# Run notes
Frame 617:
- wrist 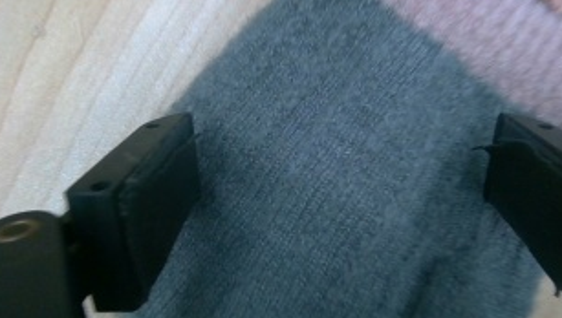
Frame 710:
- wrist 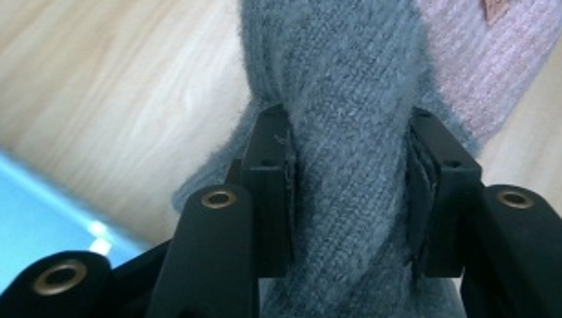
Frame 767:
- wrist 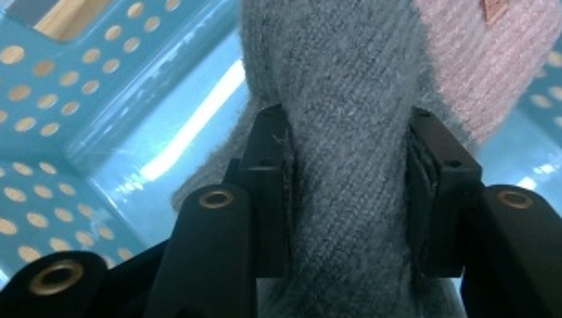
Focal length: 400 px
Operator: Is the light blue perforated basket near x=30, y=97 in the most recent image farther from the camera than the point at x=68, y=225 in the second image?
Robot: no
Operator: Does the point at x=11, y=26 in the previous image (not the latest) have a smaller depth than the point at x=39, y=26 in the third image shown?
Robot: no
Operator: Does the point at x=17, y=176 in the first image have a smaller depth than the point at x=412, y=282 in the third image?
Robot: no
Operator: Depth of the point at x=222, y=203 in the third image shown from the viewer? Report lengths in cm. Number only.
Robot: 7.5
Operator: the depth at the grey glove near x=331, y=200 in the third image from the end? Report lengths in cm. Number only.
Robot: 10.3
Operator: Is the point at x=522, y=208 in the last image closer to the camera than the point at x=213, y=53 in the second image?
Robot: yes
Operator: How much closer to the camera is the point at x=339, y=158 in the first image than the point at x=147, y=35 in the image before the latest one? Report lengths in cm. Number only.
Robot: 18.4
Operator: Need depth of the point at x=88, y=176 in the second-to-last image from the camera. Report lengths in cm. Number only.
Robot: 26.3
